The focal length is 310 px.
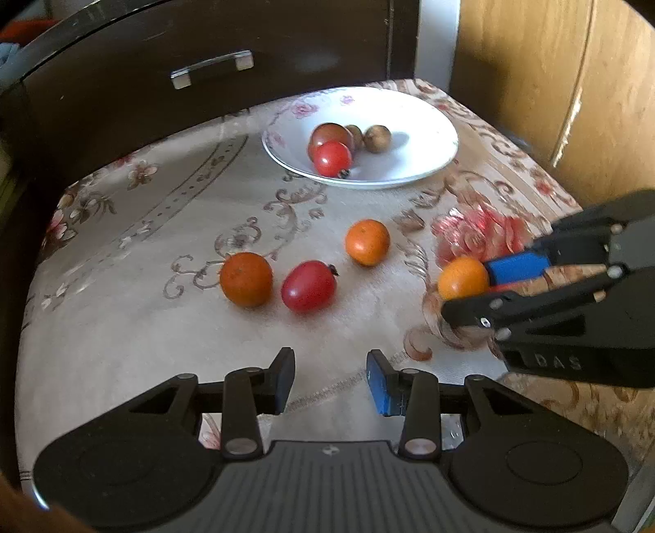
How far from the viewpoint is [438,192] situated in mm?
247

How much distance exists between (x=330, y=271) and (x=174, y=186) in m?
0.200

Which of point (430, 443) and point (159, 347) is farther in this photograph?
point (159, 347)

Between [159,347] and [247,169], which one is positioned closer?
[159,347]

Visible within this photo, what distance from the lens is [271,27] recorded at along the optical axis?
246mm

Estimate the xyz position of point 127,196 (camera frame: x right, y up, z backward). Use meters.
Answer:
(-0.218, 0.093, -0.265)

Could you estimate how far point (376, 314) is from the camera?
7.53 inches

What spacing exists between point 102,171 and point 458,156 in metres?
0.412

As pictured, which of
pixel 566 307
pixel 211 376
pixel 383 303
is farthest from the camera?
pixel 383 303

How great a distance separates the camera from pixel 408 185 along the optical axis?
253 millimetres

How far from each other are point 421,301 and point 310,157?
0.489 ft

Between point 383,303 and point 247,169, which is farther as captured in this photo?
point 247,169

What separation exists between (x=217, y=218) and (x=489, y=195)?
24.3 cm

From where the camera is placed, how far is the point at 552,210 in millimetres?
231

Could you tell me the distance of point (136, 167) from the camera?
0.930 ft

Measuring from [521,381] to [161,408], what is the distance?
0.191 m

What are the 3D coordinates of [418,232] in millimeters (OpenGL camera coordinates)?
(68, 39, -224)

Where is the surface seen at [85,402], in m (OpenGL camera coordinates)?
(-0.173, -0.084, -0.152)

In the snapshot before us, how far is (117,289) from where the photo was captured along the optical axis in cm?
20.4

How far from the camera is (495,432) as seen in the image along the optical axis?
57 millimetres

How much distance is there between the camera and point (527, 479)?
0.040 meters

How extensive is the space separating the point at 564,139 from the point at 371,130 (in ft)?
1.963

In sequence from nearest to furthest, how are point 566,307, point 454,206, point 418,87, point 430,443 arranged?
point 430,443 < point 566,307 < point 454,206 < point 418,87
